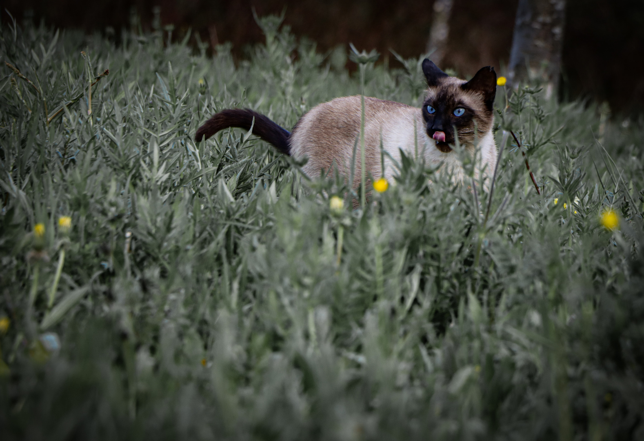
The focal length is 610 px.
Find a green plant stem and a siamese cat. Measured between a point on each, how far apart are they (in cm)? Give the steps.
Green plant stem: at (363, 139), depth ≈ 69.4 cm
Siamese cat: at (386, 128), depth ≈ 96.0 cm
Difference in the image plane ≈ 7.6 cm
Depth difference = 96.0 - 69.4 = 26.6 cm
Total distance = √(difference in the image plane² + depth difference²) = √(7.6² + 26.6²) = 27.7 cm
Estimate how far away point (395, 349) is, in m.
0.58
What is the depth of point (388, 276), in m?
0.62
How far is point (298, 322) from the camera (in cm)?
58.3
